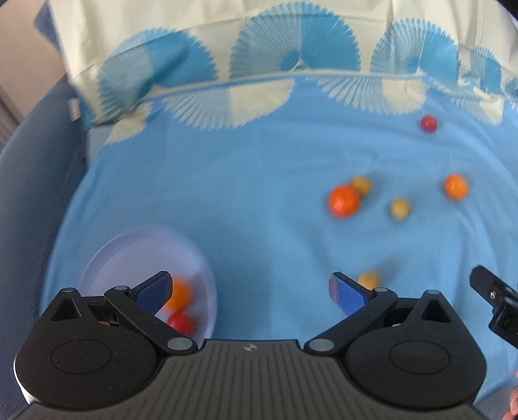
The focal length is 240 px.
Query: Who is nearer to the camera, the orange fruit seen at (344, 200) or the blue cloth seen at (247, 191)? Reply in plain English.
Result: The orange fruit is closest.
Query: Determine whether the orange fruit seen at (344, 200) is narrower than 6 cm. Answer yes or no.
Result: Yes.
